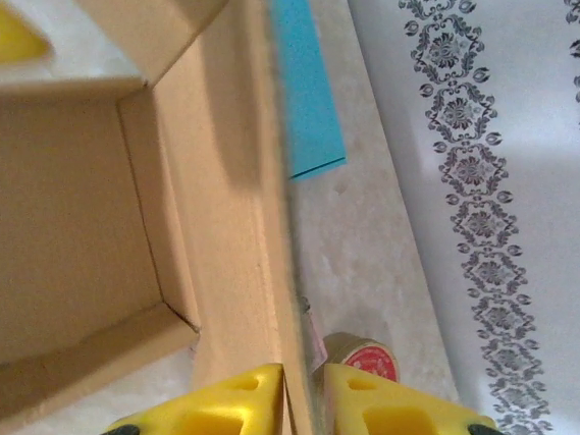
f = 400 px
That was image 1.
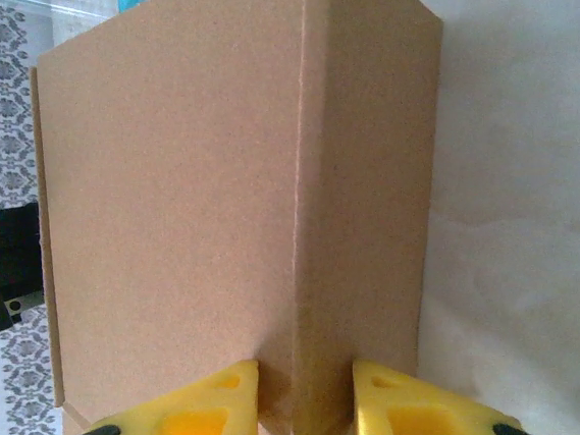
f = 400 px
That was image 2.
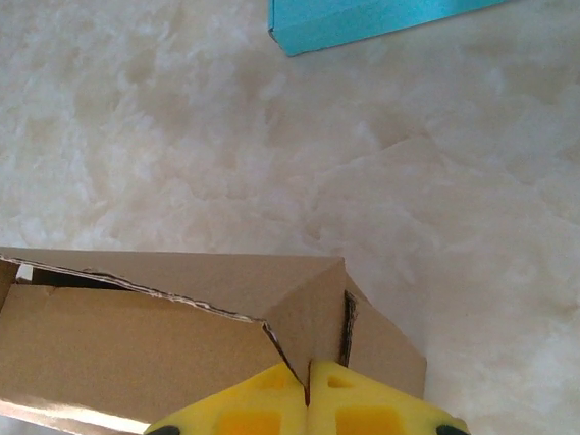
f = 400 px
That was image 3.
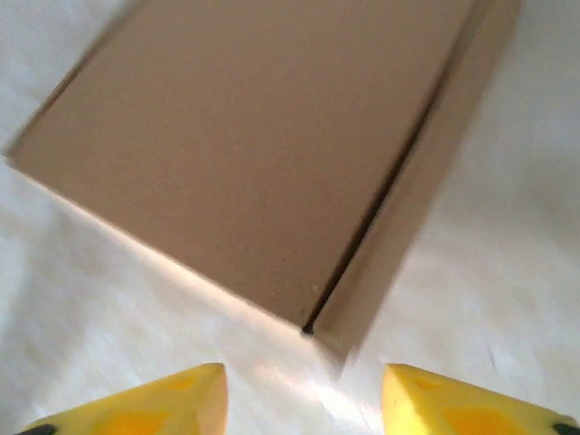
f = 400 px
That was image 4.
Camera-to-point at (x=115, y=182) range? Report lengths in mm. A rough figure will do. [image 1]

Roughly 250 mm.

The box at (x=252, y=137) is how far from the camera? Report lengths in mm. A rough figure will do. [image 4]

About 121 mm.

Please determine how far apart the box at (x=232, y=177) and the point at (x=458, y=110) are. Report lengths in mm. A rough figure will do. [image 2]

Approximately 60 mm.

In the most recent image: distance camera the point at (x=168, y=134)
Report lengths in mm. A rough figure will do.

I'd estimate 130 mm.

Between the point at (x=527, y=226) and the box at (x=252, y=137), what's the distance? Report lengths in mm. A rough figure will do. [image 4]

Roughly 124 mm.

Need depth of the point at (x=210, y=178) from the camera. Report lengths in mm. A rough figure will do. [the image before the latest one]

I'd say 328 mm.

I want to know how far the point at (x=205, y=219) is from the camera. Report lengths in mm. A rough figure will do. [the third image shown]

The camera is 322 mm from the point at (x=205, y=219).

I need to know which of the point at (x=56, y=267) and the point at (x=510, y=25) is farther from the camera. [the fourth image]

The point at (x=56, y=267) is more distant.

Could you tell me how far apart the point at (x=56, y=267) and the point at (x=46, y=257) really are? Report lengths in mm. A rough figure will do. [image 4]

The distance is about 16 mm.

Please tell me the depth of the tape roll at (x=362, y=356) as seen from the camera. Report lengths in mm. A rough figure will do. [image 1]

Approximately 349 mm.

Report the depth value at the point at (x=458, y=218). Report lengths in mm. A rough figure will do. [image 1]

I'd estimate 435 mm.

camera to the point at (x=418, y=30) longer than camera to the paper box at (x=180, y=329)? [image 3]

Yes

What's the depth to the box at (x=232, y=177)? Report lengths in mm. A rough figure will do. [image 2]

88 mm.

